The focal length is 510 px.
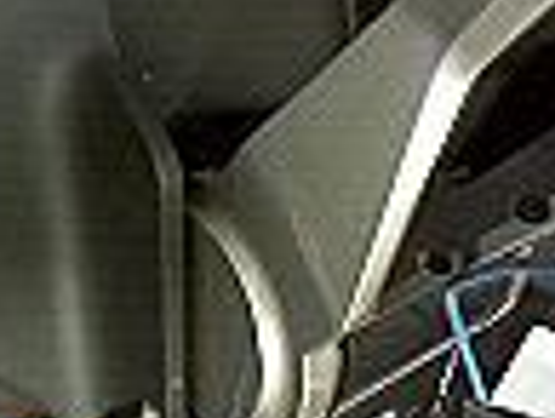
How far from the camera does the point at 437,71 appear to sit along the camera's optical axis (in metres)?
0.165

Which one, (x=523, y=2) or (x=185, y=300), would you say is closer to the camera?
(x=523, y=2)

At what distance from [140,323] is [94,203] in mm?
54

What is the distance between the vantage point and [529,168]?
0.157m

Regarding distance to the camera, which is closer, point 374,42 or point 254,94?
point 374,42

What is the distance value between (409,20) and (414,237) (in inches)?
2.73

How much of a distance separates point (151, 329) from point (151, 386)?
0.030 m

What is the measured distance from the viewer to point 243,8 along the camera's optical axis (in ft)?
0.938

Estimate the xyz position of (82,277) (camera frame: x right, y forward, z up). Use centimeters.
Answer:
(-8.2, 20.8, -2.9)

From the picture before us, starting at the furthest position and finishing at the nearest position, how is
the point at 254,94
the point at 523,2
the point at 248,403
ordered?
the point at 254,94 > the point at 248,403 > the point at 523,2

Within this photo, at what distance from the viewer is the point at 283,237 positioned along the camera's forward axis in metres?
0.187

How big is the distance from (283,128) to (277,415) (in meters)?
0.107

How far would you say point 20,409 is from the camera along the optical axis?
202 millimetres

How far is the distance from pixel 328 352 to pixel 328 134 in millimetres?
77

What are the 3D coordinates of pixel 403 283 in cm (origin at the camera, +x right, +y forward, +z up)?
(4.2, 17.7, -2.5)

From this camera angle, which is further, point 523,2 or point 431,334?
point 431,334

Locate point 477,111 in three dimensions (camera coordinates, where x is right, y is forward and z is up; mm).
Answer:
(64, 176, 31)

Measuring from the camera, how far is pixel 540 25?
0.161 m

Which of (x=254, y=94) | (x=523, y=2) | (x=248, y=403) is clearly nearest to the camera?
(x=523, y=2)

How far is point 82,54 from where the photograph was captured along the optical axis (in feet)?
0.646

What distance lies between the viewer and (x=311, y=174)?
18.4 centimetres

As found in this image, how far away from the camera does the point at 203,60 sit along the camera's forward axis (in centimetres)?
27.3

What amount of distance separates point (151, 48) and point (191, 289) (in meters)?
0.123
